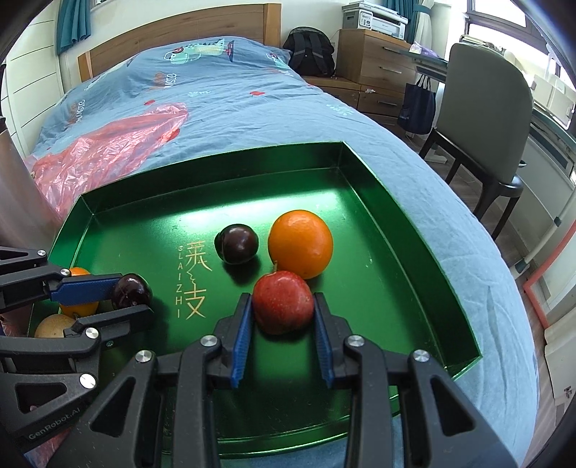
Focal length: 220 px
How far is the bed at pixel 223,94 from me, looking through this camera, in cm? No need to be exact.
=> Estimated at 49 centimeters.
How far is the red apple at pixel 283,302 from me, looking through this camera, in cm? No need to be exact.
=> Estimated at 10 centimeters.
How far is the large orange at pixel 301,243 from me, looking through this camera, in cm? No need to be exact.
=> Estimated at 12 centimeters.
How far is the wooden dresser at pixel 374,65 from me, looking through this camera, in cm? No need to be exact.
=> Estimated at 100 centimeters.
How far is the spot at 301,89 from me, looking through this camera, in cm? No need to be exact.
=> Estimated at 56 centimeters.
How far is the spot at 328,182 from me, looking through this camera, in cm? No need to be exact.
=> Estimated at 21 centimeters.
